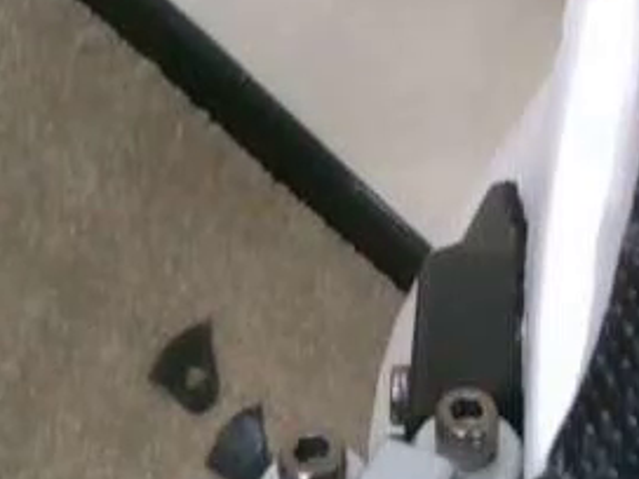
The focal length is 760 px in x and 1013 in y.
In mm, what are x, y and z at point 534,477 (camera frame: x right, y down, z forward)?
(26, 22, 88)

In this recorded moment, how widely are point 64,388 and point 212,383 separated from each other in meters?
0.096

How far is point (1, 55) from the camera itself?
0.515m

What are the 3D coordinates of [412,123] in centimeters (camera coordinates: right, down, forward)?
(6.7, -6.0, 52.6)

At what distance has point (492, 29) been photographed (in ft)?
1.467

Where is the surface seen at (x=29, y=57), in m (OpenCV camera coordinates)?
(-0.180, -0.087, 0.524)

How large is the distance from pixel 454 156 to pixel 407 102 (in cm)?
4.7

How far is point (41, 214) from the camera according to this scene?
508 mm

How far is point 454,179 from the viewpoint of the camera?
0.550m

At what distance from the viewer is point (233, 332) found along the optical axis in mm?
562

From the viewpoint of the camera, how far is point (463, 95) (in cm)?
49.2

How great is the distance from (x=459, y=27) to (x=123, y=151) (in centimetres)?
23.8

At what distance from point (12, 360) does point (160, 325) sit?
90 millimetres

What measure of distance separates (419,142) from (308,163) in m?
0.092

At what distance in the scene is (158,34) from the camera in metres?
0.546

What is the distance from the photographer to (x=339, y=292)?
0.621 metres

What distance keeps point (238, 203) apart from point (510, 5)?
0.798 ft

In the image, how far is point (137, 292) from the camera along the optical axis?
531 mm
